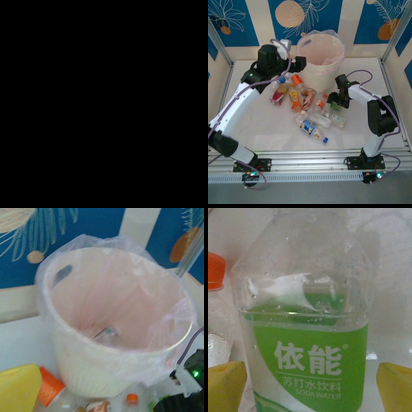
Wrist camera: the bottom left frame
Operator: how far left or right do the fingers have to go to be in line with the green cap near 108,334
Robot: Left 4.3 cm
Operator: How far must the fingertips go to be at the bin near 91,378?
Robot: 21.1 cm
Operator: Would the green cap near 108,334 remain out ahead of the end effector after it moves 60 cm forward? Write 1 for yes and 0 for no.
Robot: 0
